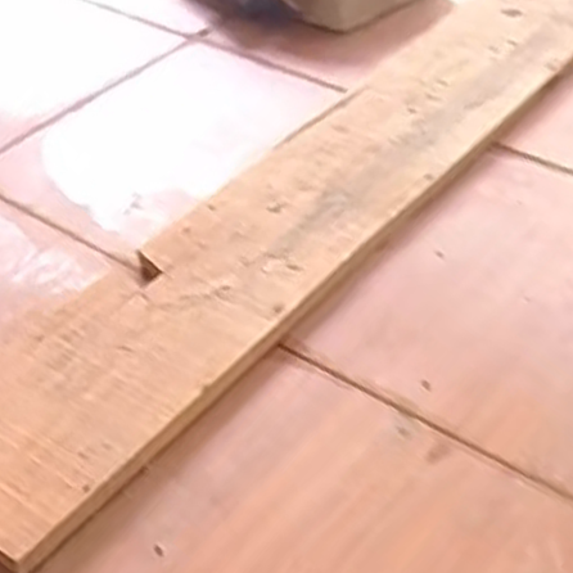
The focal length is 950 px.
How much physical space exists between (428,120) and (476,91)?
8.2 centimetres

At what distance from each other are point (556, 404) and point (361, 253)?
0.756ft

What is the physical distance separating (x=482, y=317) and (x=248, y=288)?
206 millimetres

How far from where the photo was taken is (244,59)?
3.924 ft

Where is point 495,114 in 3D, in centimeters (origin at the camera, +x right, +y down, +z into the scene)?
(22.1, -18.0, 106.3)

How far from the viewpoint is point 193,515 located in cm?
69.3

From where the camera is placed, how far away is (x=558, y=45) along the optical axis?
116.1cm

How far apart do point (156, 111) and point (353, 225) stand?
318 millimetres

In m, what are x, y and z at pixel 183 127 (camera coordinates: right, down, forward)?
(-0.116, -0.174, 1.078)

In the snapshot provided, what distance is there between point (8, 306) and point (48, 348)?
0.106 metres

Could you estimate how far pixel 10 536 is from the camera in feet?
2.117

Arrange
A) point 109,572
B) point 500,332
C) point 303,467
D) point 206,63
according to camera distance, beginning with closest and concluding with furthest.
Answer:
point 109,572
point 303,467
point 500,332
point 206,63

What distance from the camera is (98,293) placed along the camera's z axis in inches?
33.50

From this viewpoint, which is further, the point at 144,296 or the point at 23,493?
the point at 144,296

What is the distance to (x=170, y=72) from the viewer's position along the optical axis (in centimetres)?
117.4

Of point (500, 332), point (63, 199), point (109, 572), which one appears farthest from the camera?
point (63, 199)

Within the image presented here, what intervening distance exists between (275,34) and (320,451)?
0.657m

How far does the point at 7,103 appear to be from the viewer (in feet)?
3.696

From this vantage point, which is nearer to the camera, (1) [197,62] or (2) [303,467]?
(2) [303,467]

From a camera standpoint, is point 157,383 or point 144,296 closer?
point 157,383

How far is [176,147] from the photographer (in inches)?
41.50

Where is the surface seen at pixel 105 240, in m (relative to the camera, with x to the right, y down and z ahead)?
(-0.179, -0.045, 0.943)

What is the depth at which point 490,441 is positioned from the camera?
0.747m
